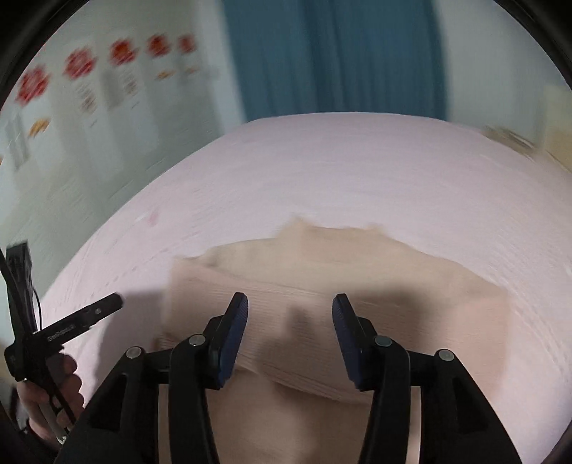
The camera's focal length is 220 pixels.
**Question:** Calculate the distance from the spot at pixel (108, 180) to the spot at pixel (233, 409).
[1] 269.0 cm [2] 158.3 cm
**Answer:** [2]

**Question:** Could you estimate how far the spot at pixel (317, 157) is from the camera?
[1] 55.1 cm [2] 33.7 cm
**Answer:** [1]

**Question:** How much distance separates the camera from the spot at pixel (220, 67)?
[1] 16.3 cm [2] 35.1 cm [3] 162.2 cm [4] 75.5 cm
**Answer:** [3]

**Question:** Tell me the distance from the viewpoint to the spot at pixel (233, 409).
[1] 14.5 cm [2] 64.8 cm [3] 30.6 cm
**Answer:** [1]

